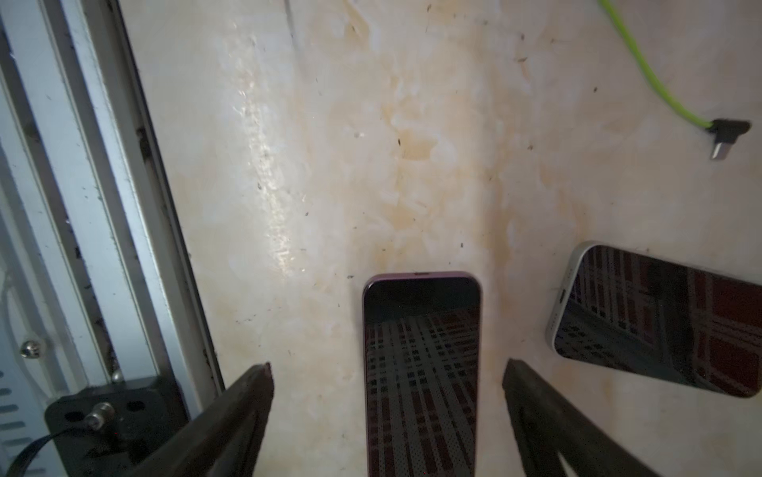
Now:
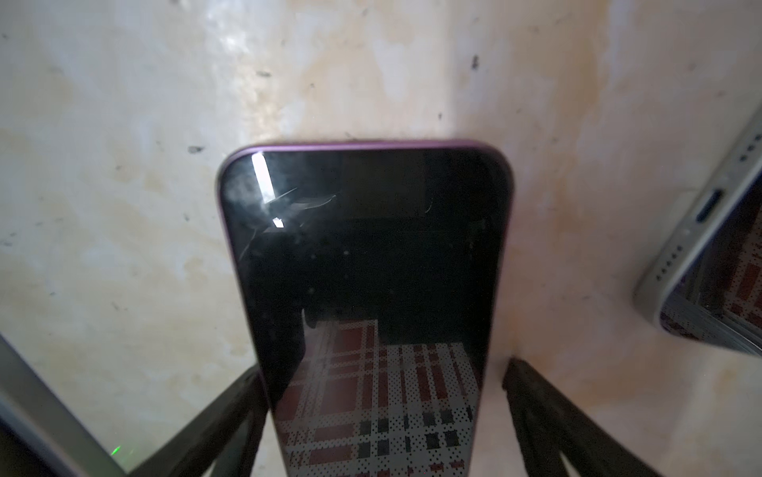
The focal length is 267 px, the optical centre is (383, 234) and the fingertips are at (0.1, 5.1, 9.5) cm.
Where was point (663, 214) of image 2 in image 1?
[546, 299]
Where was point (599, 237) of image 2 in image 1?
[522, 310]
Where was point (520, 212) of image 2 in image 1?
[485, 299]
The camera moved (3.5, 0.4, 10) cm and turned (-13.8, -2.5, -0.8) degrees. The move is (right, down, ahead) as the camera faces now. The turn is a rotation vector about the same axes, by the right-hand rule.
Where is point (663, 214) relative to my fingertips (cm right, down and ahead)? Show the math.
In image 1: (546, 299)
Lens distortion: small
Without the rotation = (546, 299) rotated by (13.8, 2.5, 0.8) degrees = (557, 237)
Disparity in x = 557 - 663 = -106 px
Pixels from centre = 557 - 383 = 174 px
Depth = (focal length * move right - pixels from centre * move ahead) / disparity = (267 * 3.5 - 174 * 10) / (-106) = (934.5 - 1740) / (-106) = -805.5 / (-106) = 7.6 cm
Right of the camera = (x - centre x) * depth / focal length = (663 - 383) * 7.6 / 267 = 8.0 cm
Down from the camera = (y - centre y) * depth / focal length = (214 - 234) * 7.6 / 267 = -0.6 cm
Offset = (right, down, depth) - fingertips = (8.0, -0.6, 7.6) - (0.1, 5.1, 9.5) = (7.9, -5.7, -1.9) cm
Is that point where the fingertips would close? no
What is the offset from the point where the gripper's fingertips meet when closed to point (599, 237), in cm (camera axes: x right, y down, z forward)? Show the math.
In image 1: (522, 310)
Lens distortion: small
Without the rotation = (522, 310) rotated by (13.8, 2.5, 0.8) degrees = (531, 247)
Disparity in x = 531 - 599 = -68 px
Pixels from centre = 531 - 383 = 148 px
Depth = (focal length * move right - pixels from centre * move ahead) / disparity = (267 * 3.5 - 148 * 10) / (-68) = (934.5 - 1480) / (-68) = -545.5 / (-68) = 8.0 cm
Right of the camera = (x - centre x) * depth / focal length = (599 - 383) * 8.0 / 267 = 6.5 cm
Down from the camera = (y - centre y) * depth / focal length = (237 - 234) * 8.0 / 267 = 0.1 cm
Offset = (right, down, depth) - fingertips = (6.5, 0.1, 8.0) - (0.1, 5.1, 9.5) = (6.4, -5.0, -1.5) cm
Is that point where the fingertips would close? no
